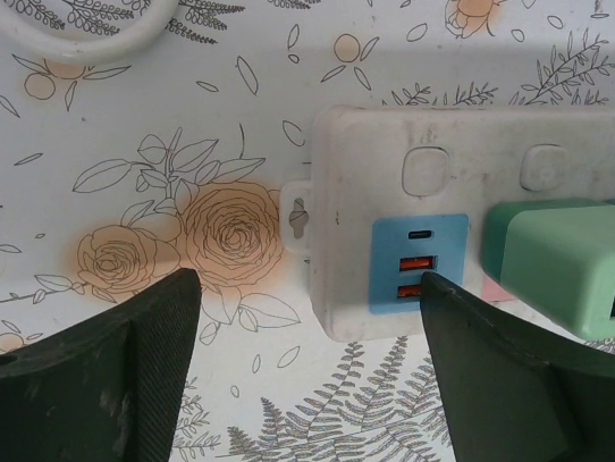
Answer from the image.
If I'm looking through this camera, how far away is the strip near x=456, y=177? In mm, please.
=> 141 mm
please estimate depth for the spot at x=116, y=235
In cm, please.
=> 15.5 cm
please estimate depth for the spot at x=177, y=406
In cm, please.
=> 12.5 cm
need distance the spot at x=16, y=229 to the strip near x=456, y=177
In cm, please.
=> 14.6 cm
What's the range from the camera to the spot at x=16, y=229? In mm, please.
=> 147 mm
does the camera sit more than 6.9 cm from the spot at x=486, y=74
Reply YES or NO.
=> YES
